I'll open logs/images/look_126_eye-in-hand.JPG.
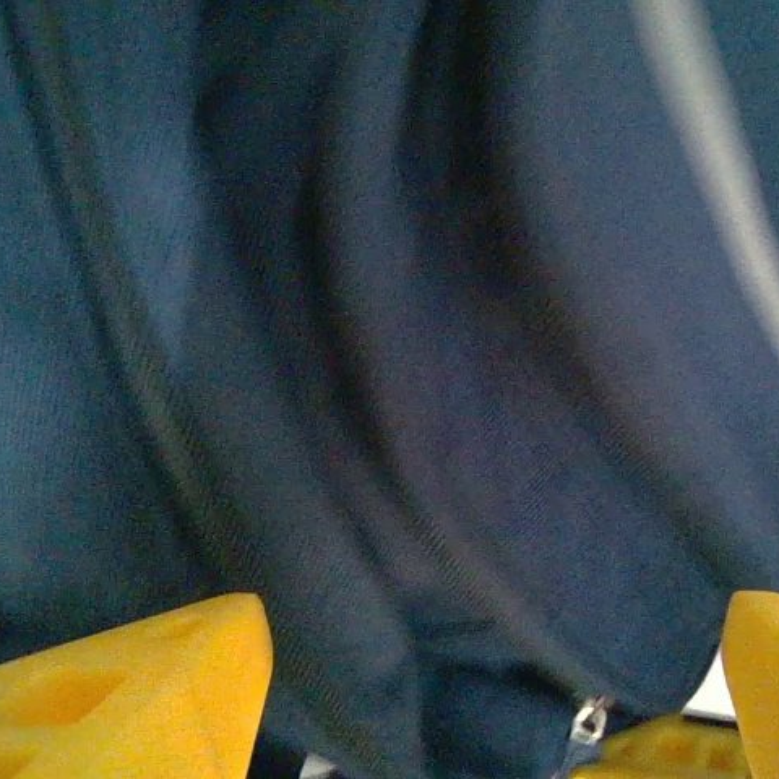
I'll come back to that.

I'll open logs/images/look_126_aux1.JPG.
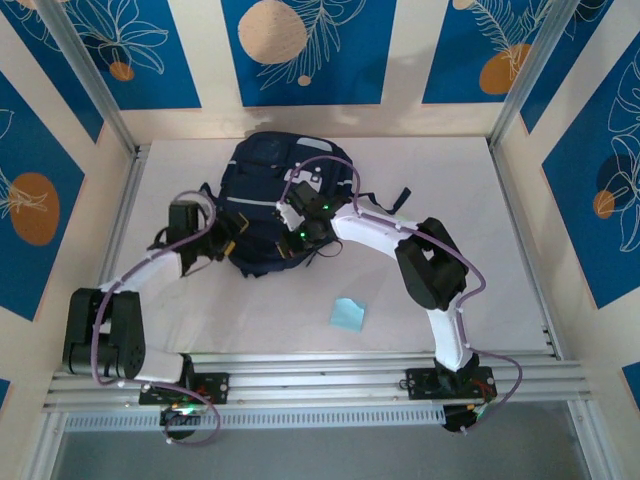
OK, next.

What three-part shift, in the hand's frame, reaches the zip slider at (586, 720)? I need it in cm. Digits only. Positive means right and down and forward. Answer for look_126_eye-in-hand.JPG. [2.6, 8.7, 5.0]
